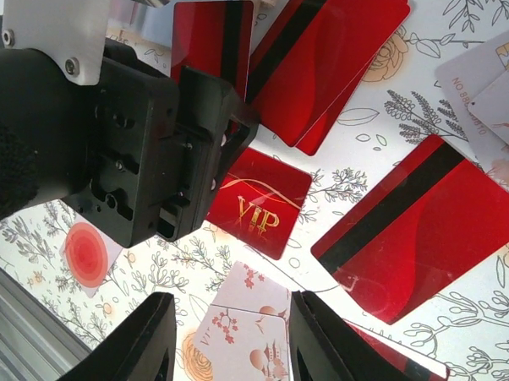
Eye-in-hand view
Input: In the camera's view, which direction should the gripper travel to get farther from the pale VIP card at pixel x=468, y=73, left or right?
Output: Left.
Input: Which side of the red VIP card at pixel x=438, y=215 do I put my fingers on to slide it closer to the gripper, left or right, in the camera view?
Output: Right.
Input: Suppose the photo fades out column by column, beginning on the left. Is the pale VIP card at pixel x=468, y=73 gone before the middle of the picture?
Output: No.
